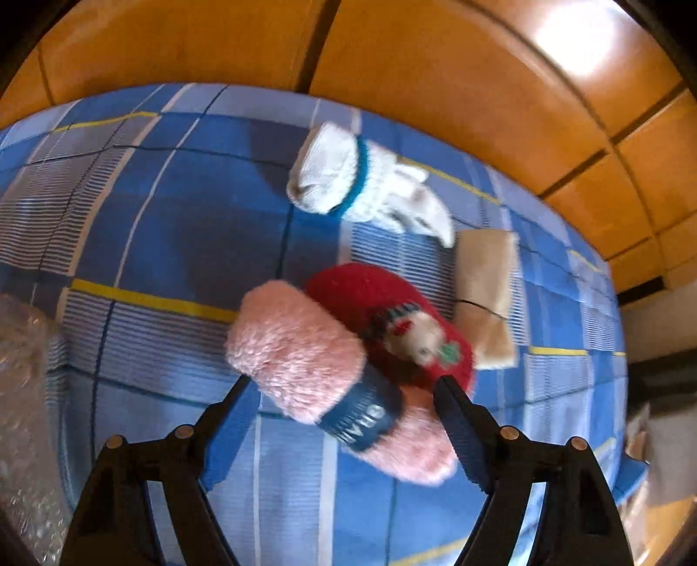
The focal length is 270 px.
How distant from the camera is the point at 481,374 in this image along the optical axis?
177 millimetres

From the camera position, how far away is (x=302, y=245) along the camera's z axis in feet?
0.518

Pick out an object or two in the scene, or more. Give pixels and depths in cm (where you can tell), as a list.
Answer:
- folded beige cloth (488, 279): 17.3 cm
- blurred tray (22, 370)
- red soft toy (392, 305): 13.1 cm
- pink rolled towel (305, 348): 9.7 cm
- white sock (349, 174): 13.6 cm

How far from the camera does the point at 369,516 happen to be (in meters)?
0.123

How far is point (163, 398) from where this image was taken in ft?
0.351

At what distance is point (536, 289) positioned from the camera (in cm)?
23.1

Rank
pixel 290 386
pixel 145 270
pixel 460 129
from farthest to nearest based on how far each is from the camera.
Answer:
pixel 460 129 > pixel 145 270 > pixel 290 386

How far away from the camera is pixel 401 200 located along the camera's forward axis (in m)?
0.158

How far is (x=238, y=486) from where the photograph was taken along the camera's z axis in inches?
4.20

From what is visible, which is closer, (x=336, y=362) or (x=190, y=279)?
(x=336, y=362)

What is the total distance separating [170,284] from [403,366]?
131 millimetres

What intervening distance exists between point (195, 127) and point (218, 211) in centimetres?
9.4

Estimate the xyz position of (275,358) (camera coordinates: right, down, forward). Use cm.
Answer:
(-2.6, 2.0, 9.4)

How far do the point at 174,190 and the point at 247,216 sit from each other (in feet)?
0.185

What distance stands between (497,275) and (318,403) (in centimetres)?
15.2

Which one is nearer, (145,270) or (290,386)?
(290,386)

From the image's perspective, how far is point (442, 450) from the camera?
10.3cm

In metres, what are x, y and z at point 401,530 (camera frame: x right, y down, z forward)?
(0.035, 0.146, 0.124)
